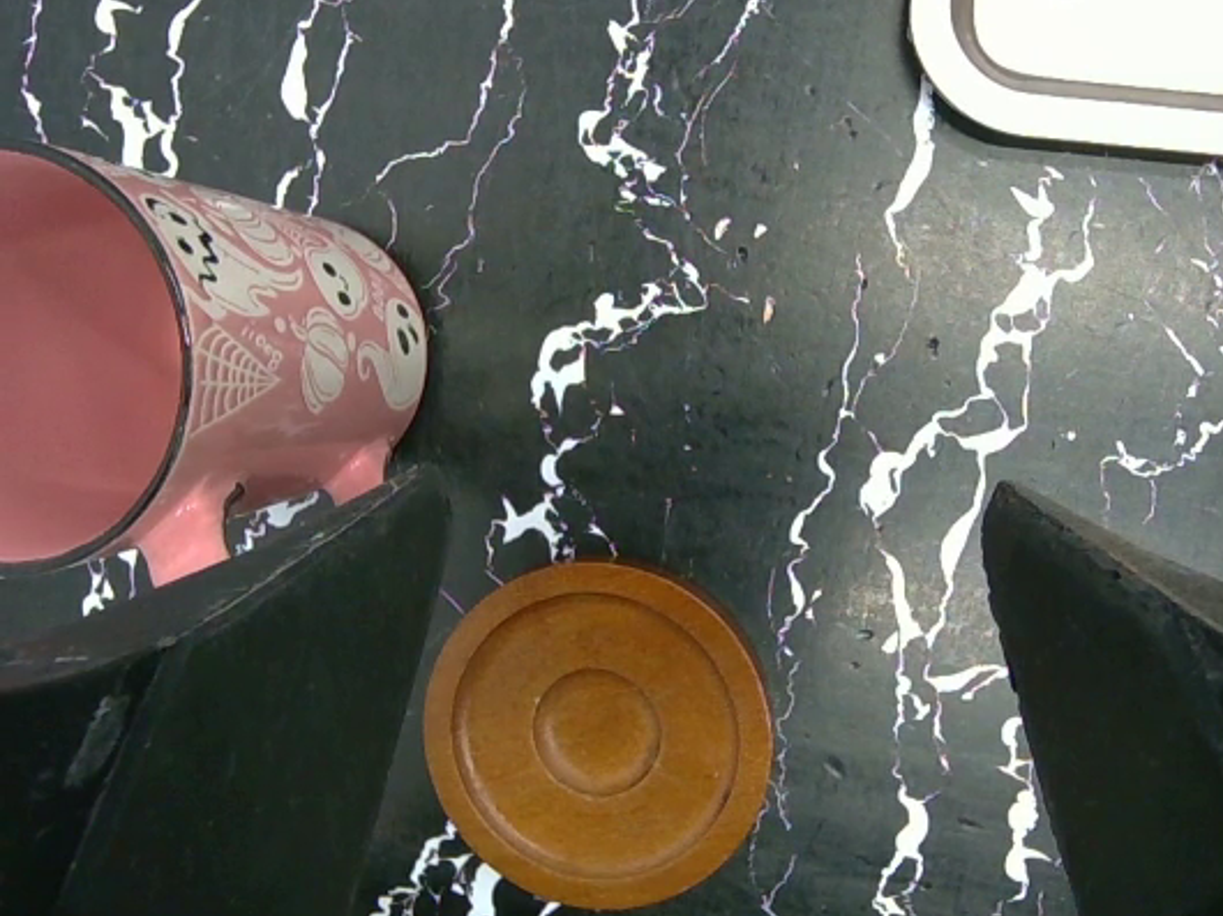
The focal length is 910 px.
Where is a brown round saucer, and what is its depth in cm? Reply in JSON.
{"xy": [596, 711], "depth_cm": 28.1}
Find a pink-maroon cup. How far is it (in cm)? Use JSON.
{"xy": [218, 349], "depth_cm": 17.8}
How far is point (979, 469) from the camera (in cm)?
27.3
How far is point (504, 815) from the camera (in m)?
0.282
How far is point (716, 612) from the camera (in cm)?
27.3
